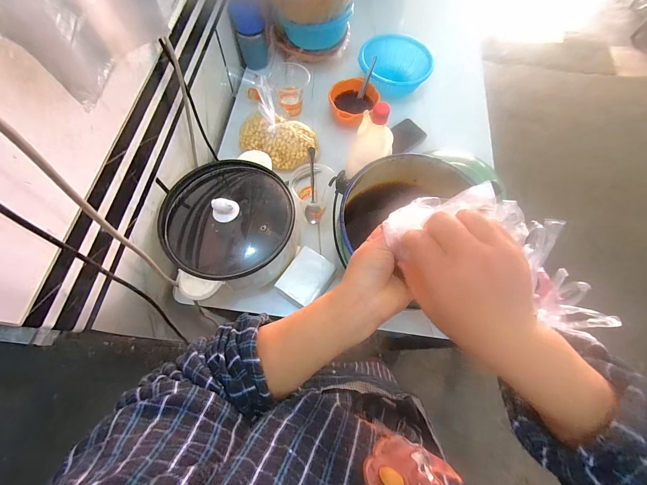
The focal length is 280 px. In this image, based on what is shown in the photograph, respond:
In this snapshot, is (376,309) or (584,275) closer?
(376,309)

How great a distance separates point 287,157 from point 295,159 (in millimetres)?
18

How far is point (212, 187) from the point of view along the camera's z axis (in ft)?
1.834

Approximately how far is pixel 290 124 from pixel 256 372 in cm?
56.8

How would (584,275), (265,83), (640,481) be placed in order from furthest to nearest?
(584,275)
(265,83)
(640,481)

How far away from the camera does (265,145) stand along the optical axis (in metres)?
0.658

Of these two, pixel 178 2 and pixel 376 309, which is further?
pixel 178 2

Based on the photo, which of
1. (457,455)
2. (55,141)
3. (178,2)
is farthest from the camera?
(457,455)

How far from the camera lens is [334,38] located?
0.772 meters

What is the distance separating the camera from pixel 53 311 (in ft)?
1.106

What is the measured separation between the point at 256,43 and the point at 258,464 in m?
0.928

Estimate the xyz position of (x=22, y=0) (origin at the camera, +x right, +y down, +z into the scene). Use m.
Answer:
(-0.280, -0.225, 0.263)

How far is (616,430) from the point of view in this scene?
0.178 metres

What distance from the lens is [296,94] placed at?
0.704 metres

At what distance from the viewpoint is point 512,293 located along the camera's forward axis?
8.00 inches

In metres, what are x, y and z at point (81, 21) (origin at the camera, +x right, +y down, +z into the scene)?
(-0.275, -0.251, 0.322)

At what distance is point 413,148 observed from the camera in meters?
0.762

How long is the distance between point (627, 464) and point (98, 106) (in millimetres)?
598

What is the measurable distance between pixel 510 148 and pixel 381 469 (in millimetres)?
2464

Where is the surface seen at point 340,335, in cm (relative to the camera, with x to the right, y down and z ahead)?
(1.6, 8.6, 26.3)

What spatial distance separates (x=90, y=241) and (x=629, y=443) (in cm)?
54.9

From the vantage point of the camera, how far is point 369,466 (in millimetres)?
206

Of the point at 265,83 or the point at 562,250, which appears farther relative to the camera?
the point at 562,250
